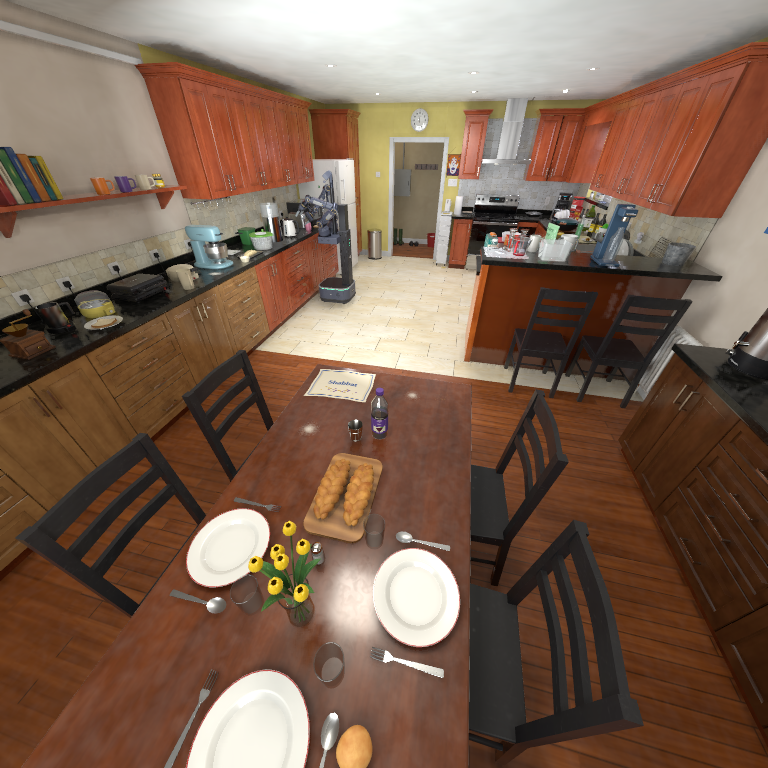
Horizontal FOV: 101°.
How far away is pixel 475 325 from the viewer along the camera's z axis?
312.3 cm

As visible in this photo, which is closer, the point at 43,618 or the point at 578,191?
the point at 43,618

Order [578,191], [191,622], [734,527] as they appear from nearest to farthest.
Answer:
1. [191,622]
2. [734,527]
3. [578,191]

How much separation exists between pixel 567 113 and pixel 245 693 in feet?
22.424

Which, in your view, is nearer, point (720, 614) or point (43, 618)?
point (720, 614)

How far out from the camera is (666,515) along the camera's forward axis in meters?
1.787

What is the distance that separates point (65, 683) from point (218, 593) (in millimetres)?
1137

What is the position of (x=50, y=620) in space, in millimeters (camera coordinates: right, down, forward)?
(-1599, 1134, 1502)

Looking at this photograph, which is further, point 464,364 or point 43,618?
point 464,364

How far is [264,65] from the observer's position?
9.908 feet

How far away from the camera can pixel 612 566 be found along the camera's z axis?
5.645 ft

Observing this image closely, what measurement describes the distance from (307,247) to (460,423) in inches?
147.14

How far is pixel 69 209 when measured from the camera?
2147 mm

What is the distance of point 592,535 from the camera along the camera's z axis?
1859 millimetres

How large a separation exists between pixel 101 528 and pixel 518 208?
22.467 feet

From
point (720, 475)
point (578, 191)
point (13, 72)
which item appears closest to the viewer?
point (720, 475)

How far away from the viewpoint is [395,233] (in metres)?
7.365

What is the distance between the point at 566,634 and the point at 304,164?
220.15 inches

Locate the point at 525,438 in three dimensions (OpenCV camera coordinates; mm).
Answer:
(1122, 432, 2485)

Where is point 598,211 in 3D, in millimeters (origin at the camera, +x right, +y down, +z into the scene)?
(3047, -2450, 4451)

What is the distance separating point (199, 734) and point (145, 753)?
11.7 centimetres

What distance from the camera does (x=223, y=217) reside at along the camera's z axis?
3.521m

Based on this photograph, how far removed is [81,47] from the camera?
2.060m
